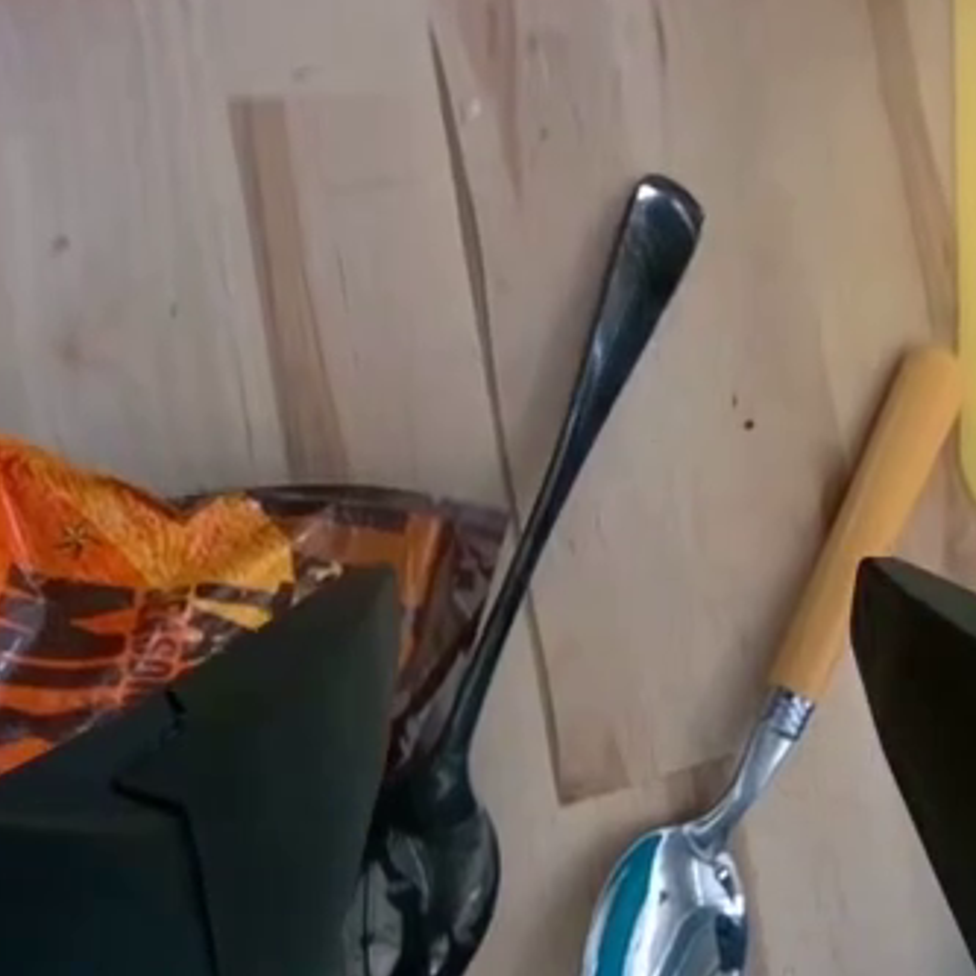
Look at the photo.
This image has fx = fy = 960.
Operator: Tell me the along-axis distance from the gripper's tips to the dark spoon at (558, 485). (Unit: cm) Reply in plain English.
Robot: 9.3cm along the approach axis.
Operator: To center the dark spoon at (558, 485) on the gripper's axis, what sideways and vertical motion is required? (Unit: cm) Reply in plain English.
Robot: It's 1.1cm to the left and 2.2cm down.
